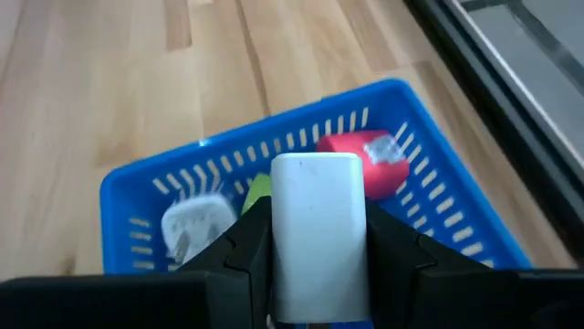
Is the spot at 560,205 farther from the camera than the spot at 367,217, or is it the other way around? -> The spot at 560,205.
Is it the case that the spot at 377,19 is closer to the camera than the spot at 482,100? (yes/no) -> No.
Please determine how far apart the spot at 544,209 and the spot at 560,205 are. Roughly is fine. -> 1 centimetre.
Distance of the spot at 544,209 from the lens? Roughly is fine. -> 16 centimetres.
